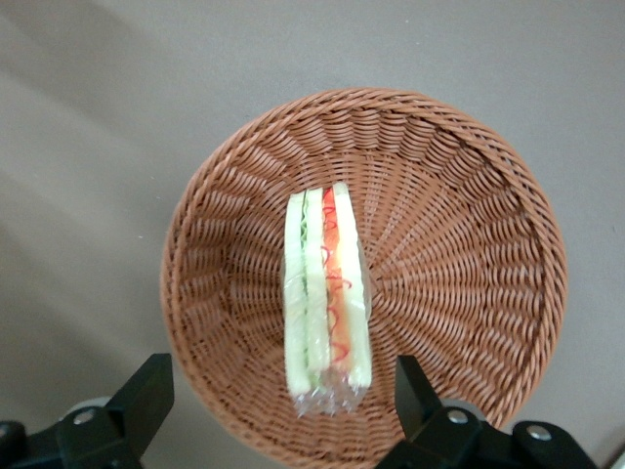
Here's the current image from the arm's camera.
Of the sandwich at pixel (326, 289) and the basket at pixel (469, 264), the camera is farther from the basket.
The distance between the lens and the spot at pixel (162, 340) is 341 millimetres.
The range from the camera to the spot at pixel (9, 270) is 338 millimetres.
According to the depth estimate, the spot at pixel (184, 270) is 285 millimetres from the camera.
